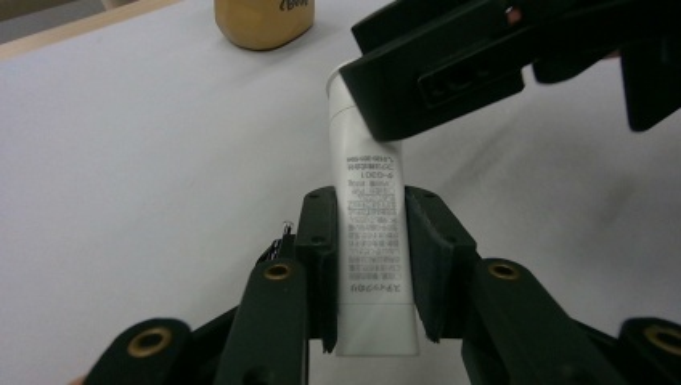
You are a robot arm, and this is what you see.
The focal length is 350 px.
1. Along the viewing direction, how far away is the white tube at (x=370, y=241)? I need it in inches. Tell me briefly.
From the lens, the white tube at (x=370, y=241) is about 3.3 in away.
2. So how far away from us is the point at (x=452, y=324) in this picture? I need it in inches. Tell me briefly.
The depth of the point at (x=452, y=324) is 3.0 in.
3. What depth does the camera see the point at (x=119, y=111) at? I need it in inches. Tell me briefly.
The camera sees the point at (x=119, y=111) at a depth of 9.4 in.
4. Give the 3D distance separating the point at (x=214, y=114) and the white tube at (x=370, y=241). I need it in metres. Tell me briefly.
The distance of the point at (x=214, y=114) from the white tube at (x=370, y=241) is about 0.186 m.
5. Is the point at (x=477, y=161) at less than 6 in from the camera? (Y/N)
N
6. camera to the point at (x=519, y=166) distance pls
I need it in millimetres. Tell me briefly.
From where the picture was taken, the point at (x=519, y=166) is about 197 mm away.
